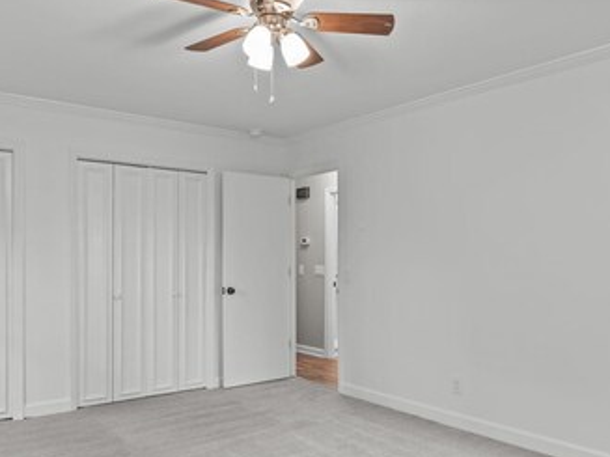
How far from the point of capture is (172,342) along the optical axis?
517cm

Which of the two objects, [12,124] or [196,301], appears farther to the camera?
[196,301]

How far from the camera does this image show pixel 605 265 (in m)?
3.50

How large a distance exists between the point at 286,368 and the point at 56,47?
3.72 m

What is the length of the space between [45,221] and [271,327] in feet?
7.78

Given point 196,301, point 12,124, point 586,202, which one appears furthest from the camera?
point 196,301

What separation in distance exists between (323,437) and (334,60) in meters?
2.50

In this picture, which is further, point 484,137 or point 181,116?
point 181,116

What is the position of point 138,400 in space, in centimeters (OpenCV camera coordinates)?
(-144, 149, 487)

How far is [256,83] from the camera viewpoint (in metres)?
4.00

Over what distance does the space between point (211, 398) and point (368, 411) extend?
137 cm

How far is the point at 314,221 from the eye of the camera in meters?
7.30

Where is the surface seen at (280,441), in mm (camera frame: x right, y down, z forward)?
(-170, 1443, 3848)

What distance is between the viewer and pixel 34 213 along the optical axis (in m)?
4.43

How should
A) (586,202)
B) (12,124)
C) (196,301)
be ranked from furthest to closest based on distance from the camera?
1. (196,301)
2. (12,124)
3. (586,202)

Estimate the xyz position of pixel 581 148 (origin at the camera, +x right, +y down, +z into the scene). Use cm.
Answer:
(168, -48, 364)

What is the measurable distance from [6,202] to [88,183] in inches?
26.3

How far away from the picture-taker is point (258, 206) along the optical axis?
5.69m

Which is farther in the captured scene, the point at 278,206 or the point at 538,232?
the point at 278,206

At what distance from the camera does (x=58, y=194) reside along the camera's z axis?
454cm

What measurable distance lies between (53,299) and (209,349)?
5.05 ft

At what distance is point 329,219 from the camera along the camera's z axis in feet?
23.6

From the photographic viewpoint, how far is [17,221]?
434 centimetres
